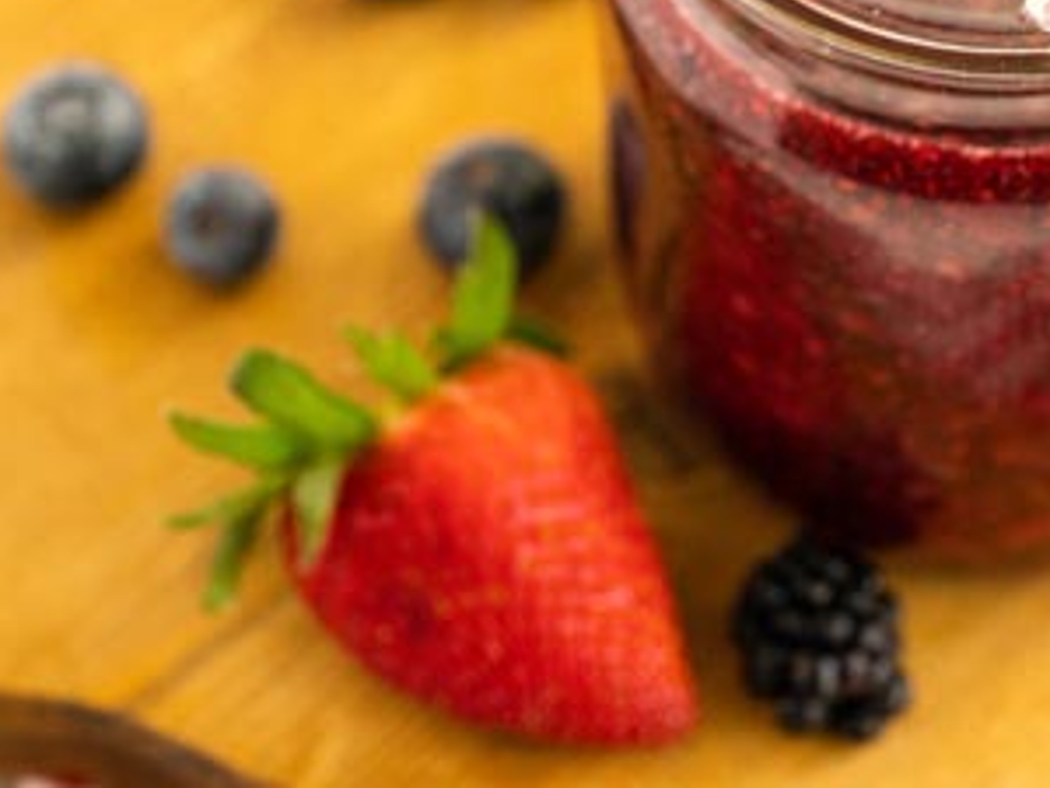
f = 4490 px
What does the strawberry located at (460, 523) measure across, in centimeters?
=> 3.5 centimetres
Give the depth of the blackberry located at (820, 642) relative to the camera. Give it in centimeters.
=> 44.5 centimetres
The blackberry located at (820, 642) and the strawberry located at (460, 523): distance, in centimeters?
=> 3.8 centimetres
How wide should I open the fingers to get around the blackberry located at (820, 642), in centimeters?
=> 2.1 centimetres
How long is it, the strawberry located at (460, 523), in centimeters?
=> 5.6 centimetres
